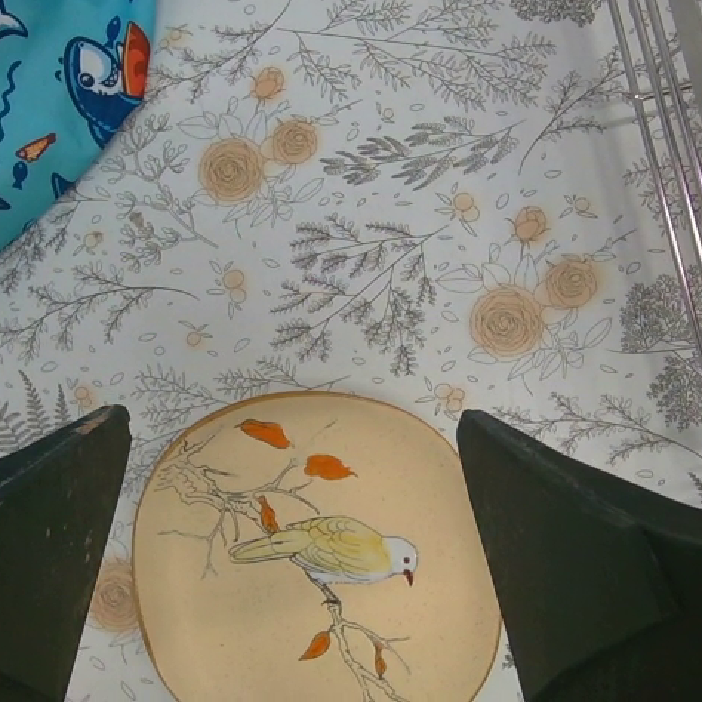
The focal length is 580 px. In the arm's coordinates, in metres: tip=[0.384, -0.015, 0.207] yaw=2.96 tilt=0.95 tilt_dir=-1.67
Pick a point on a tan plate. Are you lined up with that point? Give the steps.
Tan plate: pixel (239, 624)
Spot straight below the gripper: (332, 407)
Error right in the picture ≈ -0.055 m
Error up in the picture ≈ -0.123 m
Picture right, in the arm's axes = (cos(yaw), sin(yaw)) = (cos(2.96), sin(2.96)) = (-0.984, 0.181)
Picture up, in the arm's axes = (-sin(yaw), cos(yaw)) = (-0.181, -0.984)
Move = error right × picture right + error up × picture up = -0.055 × (-0.984, 0.181) + (-0.123) × (-0.181, -0.984) = (0.076, 0.111) m
Goal = tip + move = (0.384, -0.015) + (0.076, 0.111) = (0.460, 0.096) m
Length of the move = √(0.076² + 0.111²) = 0.135 m
Lined up (within 0.02 m)? 0.135 ≥ 0.02, so no
